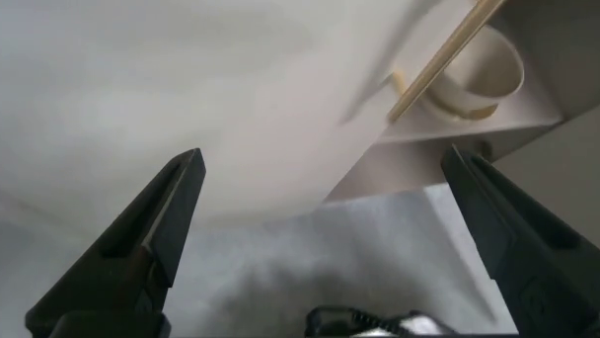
**Question:** Quick sanity check: the surface at x=449, y=306 more than 50 inches out from the camera? Return a boolean.
**Answer:** false

**Question:** For my depth test, please say which of the surface at x=187, y=320 and the surface at x=66, y=174 is the farther object.
**Answer:** surface at x=187, y=320

**Question:** Could you estimate how far the surface at x=520, y=178 is from the camera (inches)? Number only.
**Answer:** 24.6

**Question:** For the surface at x=289, y=292 and the surface at x=265, y=211, which is farther from the camera?
**Answer:** surface at x=289, y=292

